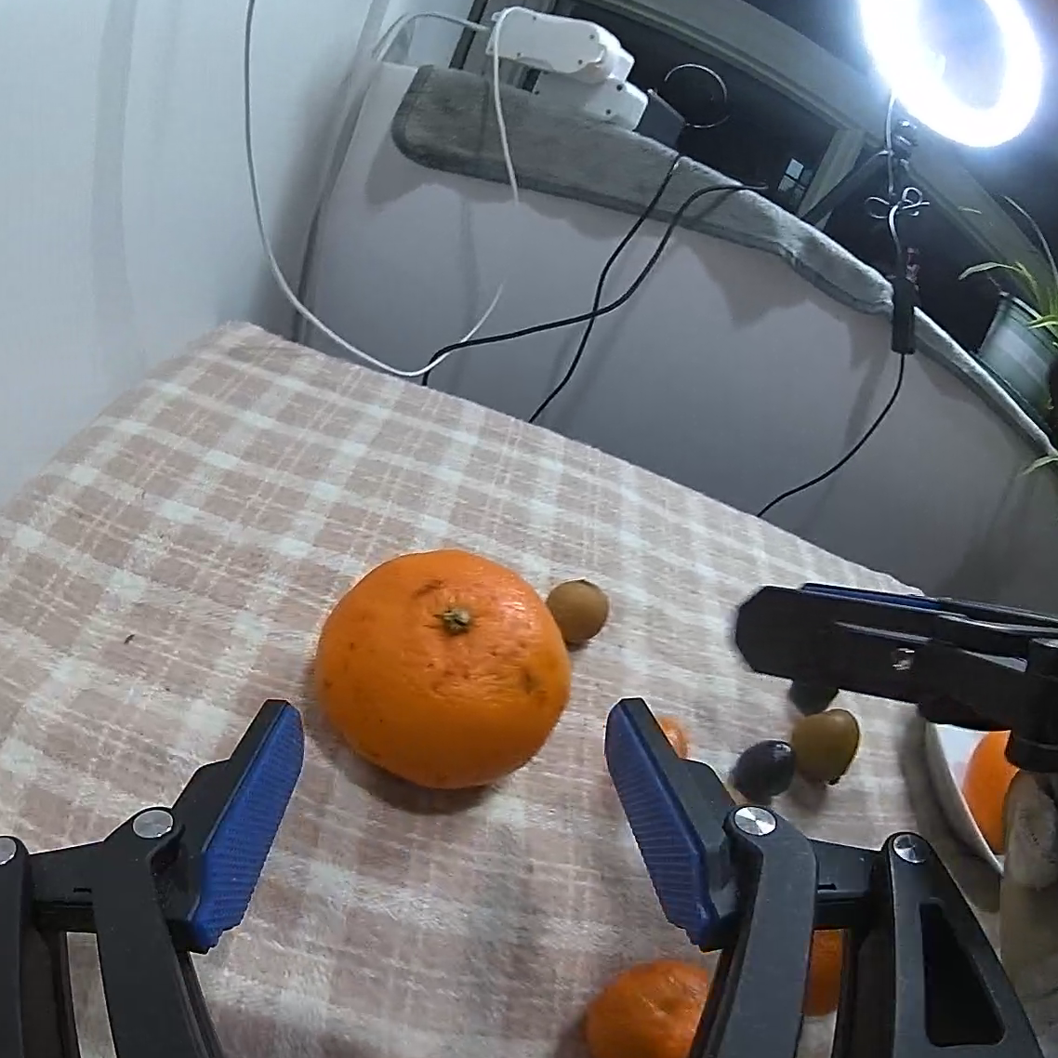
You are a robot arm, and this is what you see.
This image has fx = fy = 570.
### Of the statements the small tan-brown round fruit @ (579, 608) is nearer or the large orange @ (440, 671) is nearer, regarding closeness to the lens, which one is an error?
the small tan-brown round fruit is nearer

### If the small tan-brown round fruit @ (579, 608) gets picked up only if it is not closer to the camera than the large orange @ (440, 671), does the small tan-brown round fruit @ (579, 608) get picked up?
yes

